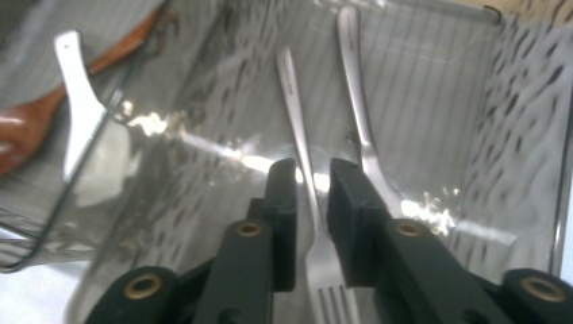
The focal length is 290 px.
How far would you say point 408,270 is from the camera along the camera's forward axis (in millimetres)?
57

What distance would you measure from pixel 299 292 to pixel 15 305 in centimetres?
17.4

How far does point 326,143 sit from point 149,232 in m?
0.116

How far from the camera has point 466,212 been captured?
0.168 metres

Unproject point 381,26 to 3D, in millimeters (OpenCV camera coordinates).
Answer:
(70, -99, 213)

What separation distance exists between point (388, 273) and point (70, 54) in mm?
236

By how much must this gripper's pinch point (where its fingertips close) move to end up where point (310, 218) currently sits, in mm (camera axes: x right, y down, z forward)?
(6, 28, 69)

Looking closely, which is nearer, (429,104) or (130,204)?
(130,204)

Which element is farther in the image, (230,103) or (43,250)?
(230,103)

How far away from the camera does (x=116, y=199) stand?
0.457 feet

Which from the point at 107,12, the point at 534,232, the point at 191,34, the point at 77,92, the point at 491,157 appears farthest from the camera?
the point at 107,12

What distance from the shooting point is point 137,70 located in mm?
131

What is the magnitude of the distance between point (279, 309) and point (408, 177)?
0.112 meters

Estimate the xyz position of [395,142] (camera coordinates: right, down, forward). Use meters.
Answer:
(0.071, -0.013, 0.191)

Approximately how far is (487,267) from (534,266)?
1.11 inches

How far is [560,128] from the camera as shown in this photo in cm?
11.6

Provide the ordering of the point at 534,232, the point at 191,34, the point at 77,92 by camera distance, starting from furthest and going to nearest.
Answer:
the point at 77,92 > the point at 191,34 > the point at 534,232

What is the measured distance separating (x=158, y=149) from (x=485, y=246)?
15.6cm

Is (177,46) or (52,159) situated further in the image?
(52,159)

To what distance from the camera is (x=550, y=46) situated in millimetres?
141

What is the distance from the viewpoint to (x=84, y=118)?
0.188 meters

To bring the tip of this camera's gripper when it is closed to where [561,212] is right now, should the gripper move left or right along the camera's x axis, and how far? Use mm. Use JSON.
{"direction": "right", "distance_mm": 89}

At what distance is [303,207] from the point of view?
18.3 cm

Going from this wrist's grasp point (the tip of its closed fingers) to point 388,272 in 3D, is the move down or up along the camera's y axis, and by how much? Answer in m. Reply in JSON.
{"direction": "down", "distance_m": 0.018}

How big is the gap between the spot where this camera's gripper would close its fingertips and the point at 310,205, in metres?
0.073

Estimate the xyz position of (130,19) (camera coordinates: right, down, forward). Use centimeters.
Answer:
(-12.2, -11.1, 22.8)

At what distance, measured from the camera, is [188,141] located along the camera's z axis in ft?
0.464
